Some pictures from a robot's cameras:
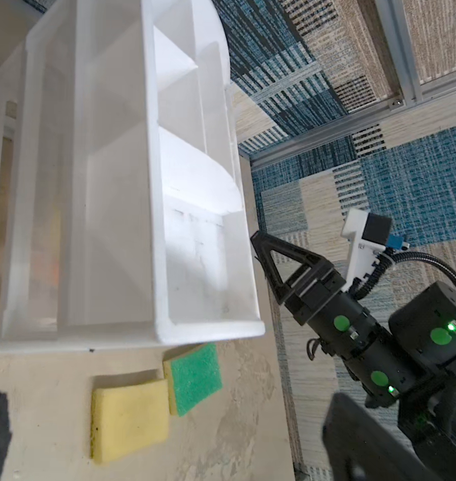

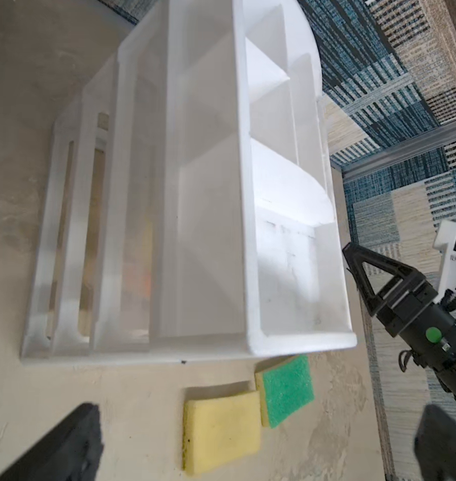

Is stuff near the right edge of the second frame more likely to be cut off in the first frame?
no
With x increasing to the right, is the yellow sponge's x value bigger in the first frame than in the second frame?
no
